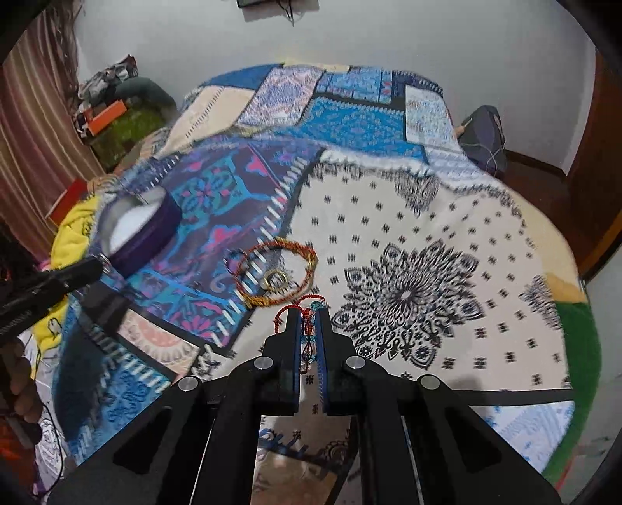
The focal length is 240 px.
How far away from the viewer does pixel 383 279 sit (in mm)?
165

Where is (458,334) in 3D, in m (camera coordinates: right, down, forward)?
(0.079, 0.039, 0.099)

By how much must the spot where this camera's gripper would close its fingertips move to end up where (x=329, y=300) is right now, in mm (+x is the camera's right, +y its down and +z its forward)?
(17, -5, 40)

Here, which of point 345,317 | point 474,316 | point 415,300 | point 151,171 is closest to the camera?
point 474,316

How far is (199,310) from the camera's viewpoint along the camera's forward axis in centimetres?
17.1

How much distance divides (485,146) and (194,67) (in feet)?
5.67

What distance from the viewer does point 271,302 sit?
0.17 metres

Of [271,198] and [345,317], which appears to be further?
[271,198]

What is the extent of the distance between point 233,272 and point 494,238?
0.21m

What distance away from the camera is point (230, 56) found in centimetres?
98.2

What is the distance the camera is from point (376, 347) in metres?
0.13

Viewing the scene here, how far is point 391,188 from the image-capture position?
0.657 ft

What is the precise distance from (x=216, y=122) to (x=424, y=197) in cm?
51.8

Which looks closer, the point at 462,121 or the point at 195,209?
the point at 195,209

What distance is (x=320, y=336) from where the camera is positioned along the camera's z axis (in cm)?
9.6

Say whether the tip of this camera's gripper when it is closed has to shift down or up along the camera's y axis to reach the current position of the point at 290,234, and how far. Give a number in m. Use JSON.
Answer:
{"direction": "up", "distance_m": 0.055}

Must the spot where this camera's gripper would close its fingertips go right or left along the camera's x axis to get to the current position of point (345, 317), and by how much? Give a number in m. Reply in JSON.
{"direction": "right", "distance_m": 0.028}

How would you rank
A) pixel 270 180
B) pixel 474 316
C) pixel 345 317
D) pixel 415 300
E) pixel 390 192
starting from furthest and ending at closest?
pixel 270 180
pixel 390 192
pixel 345 317
pixel 415 300
pixel 474 316

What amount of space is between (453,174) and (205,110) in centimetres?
58.1

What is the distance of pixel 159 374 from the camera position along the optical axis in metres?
0.14

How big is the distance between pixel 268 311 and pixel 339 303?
51mm

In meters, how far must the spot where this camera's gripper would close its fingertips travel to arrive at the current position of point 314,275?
0.06

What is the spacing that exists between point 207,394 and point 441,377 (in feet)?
0.33

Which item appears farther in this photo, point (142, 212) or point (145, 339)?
point (142, 212)

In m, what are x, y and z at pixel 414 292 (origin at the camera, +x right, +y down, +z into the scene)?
(0.071, 0.023, 0.140)

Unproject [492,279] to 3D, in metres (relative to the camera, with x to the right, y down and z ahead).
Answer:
(0.117, 0.014, 0.114)

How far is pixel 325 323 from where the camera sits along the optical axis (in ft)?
0.34
